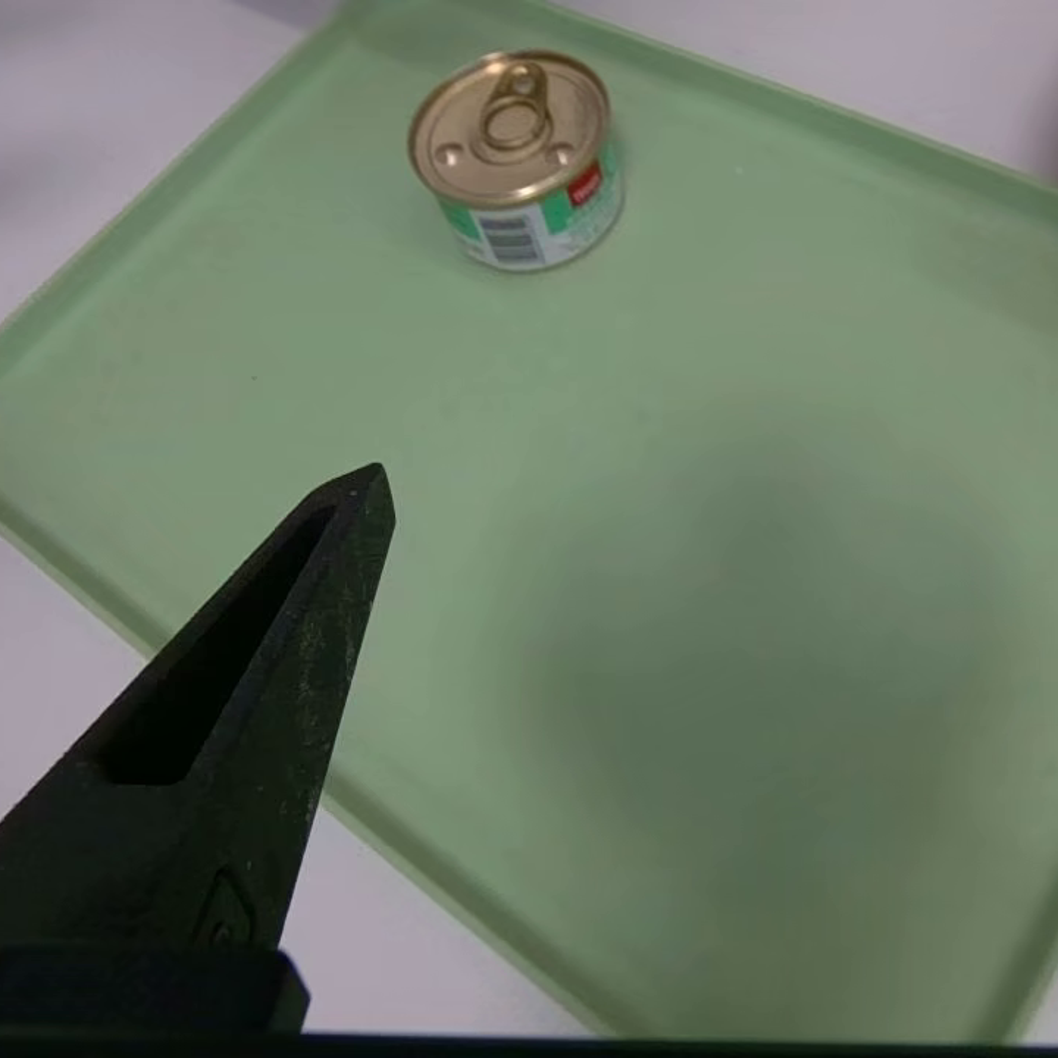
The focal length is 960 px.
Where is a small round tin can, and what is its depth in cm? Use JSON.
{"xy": [509, 134], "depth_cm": 30.4}
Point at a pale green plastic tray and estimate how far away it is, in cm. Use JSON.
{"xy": [757, 729], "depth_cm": 24.6}
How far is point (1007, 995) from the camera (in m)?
0.212
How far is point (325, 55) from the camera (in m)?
0.381
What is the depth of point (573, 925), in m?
0.233
